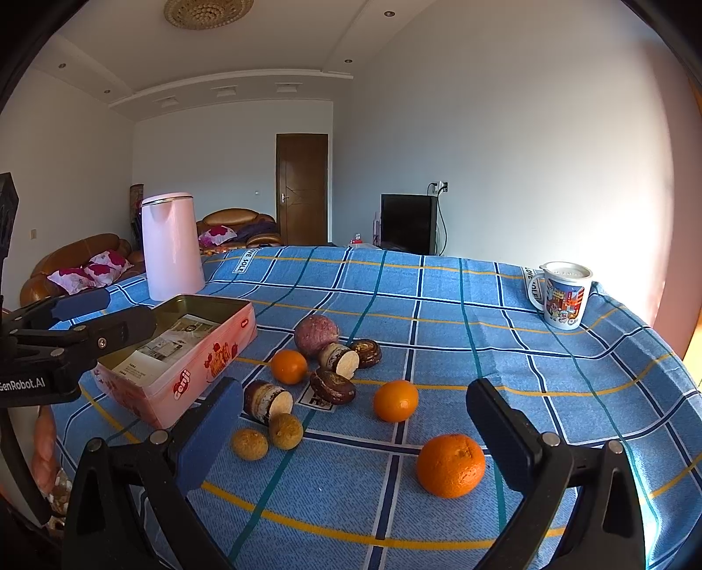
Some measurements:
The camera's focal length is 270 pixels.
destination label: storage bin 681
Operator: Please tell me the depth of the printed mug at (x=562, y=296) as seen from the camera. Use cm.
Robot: It's roughly 33.8 centimeters from the lens.
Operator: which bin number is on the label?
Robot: bin 681
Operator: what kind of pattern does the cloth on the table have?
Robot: it has a checked pattern of white, dark, yellow and green lines on blue.
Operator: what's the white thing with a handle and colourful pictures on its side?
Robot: a mug
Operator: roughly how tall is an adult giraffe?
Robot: an adult giraffe is usually around 4.5 to 5.5 metres tall.
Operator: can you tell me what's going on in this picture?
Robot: a gripper is held over a table with fruit and a few household items on it, with a living room behind.
